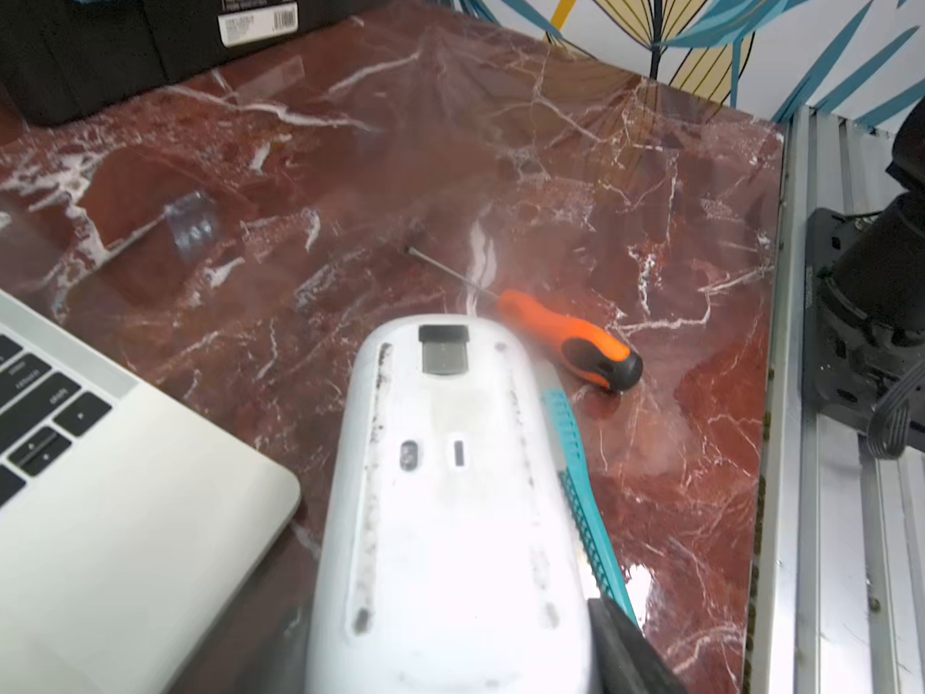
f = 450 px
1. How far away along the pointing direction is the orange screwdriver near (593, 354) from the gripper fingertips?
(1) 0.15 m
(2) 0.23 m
1
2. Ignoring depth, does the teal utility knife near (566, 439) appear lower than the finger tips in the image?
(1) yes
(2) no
2
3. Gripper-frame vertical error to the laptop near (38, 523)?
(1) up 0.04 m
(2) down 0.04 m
2
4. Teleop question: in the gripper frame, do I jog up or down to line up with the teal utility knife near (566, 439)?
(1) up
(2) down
2
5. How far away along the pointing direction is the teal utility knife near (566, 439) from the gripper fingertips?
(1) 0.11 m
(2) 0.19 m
1
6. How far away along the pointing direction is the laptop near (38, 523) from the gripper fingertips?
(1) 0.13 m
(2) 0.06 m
2
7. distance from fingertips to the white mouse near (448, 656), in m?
0.02 m
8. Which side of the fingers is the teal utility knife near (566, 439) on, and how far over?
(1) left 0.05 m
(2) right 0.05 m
2
